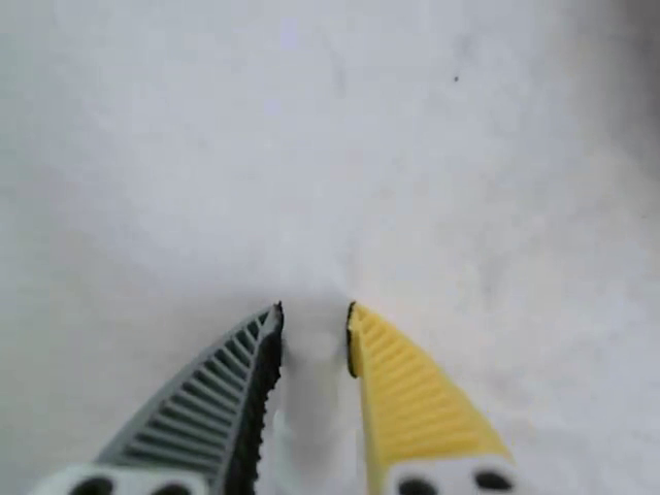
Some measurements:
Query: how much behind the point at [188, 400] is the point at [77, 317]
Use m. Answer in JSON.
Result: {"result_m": 0.072}
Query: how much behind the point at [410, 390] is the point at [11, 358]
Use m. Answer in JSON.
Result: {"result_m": 0.064}
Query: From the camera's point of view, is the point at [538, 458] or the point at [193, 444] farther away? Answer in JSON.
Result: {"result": "point at [538, 458]"}
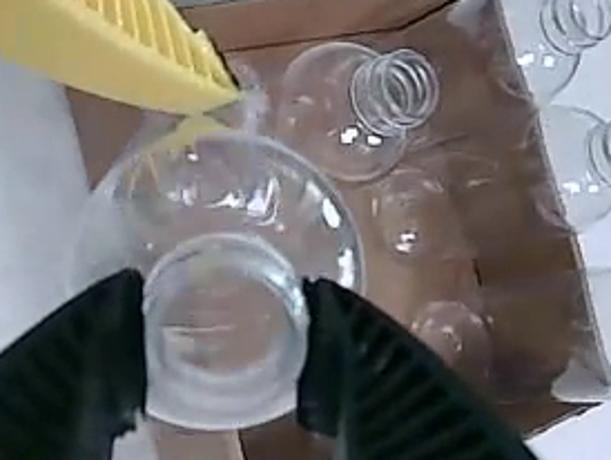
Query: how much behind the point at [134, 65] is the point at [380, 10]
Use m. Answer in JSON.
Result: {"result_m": 0.217}
